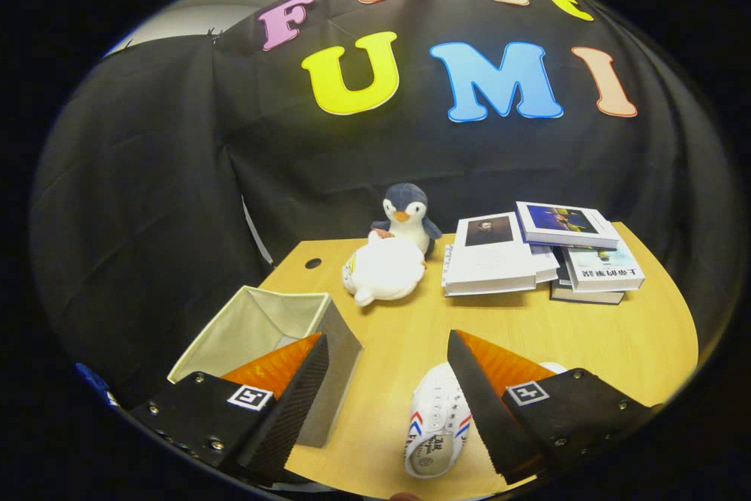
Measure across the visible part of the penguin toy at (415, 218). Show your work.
Actual span ≈ 15.3 cm
Opposite edges: (383, 204), (439, 229)
Apparent span = √((439 - 383)² + (229 - 204)²) = 61 px
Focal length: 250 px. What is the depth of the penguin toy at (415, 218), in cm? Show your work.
Depth = focal length · actual span / apparent span = 250 · 15.3 / 61 = 62.7 cm
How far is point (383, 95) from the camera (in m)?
0.64
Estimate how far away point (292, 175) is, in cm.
87.6
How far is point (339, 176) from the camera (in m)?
0.83
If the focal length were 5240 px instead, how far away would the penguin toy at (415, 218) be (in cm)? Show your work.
Depth = focal length · actual span / apparent span = 5240 · 15.3 / 61 = 1314.3 cm
